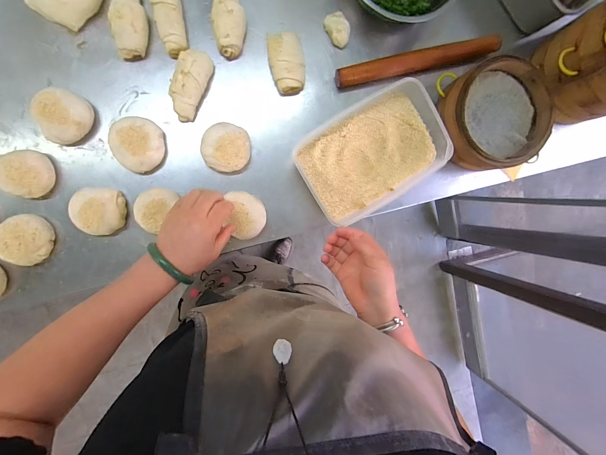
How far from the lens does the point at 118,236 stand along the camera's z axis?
465mm

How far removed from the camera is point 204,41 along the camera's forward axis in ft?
1.495

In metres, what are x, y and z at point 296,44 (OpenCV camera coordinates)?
(-0.010, -0.288, 0.450)

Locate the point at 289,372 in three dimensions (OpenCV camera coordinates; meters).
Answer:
(-0.011, 0.112, 0.221)

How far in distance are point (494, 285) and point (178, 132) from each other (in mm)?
1249

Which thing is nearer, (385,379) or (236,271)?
(385,379)

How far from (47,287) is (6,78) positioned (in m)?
0.317

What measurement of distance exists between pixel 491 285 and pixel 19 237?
1415mm

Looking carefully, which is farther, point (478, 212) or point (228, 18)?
point (478, 212)

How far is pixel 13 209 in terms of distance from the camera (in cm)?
44.0

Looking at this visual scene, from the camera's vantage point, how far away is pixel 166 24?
1.386ft

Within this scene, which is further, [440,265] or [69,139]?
[440,265]

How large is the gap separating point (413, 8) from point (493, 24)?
183 mm

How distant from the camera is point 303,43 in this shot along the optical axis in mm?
475

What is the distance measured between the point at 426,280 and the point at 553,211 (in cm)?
76.7

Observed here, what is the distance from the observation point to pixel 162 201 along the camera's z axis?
43.5 centimetres

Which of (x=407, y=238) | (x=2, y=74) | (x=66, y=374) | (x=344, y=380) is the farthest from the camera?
(x=407, y=238)

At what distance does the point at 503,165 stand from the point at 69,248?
721 millimetres

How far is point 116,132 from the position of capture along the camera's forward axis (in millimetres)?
427

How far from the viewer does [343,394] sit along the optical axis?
208 millimetres

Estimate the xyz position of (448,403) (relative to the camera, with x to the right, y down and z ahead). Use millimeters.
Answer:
(140, 169, 275)

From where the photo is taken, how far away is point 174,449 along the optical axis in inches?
5.65

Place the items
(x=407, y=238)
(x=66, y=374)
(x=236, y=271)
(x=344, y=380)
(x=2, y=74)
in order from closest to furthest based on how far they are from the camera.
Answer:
1. (x=344, y=380)
2. (x=66, y=374)
3. (x=2, y=74)
4. (x=236, y=271)
5. (x=407, y=238)
